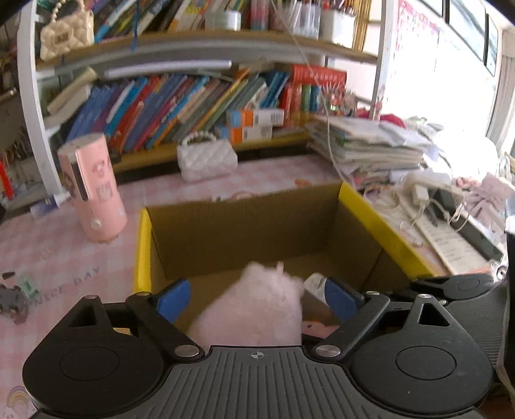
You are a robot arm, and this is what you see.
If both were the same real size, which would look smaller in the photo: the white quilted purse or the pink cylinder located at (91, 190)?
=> the white quilted purse
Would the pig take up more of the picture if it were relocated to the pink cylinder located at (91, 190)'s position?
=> no
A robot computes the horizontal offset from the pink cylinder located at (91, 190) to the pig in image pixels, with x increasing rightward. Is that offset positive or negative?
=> positive
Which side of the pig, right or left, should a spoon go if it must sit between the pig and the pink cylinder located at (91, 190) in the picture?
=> left
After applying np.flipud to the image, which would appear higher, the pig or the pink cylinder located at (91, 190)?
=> the pig
